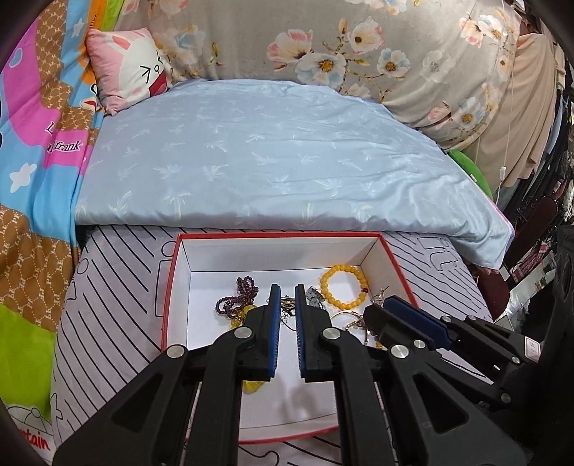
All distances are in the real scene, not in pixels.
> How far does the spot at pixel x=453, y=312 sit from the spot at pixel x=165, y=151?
560 mm
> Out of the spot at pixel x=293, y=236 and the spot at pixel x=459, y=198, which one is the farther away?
the spot at pixel x=459, y=198
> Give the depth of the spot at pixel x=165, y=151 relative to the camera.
339 mm
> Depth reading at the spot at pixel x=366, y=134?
611 mm
